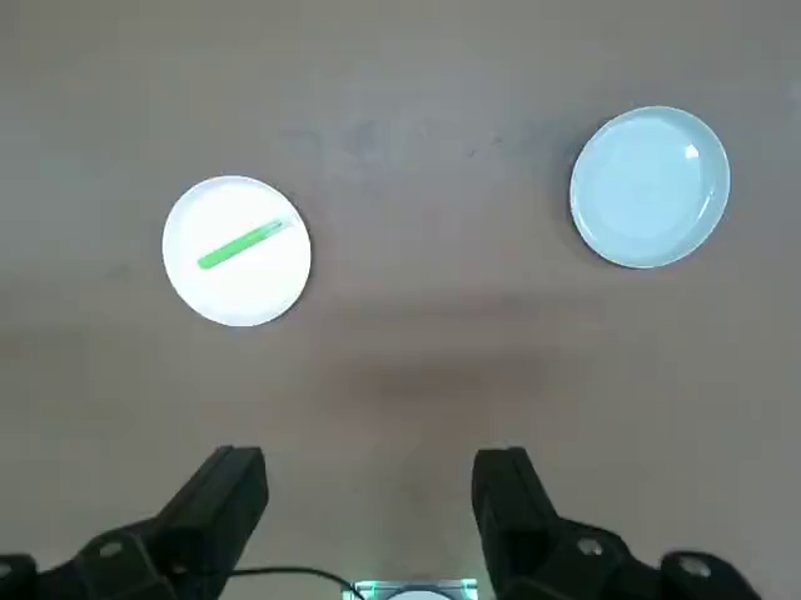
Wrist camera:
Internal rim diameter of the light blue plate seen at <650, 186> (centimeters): 17
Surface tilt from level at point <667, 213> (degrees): 1
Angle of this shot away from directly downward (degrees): 10
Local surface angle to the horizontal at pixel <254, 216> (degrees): 2
